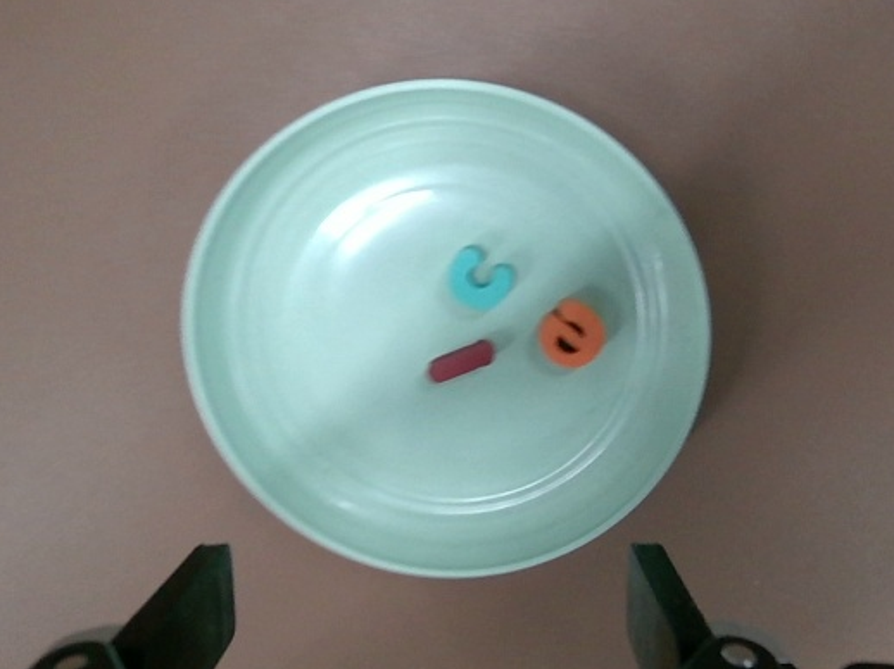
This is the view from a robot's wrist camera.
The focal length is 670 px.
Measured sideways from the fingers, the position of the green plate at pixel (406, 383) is 18 millimetres left.
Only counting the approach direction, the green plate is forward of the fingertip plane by 110 millimetres.
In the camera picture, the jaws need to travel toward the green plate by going up.
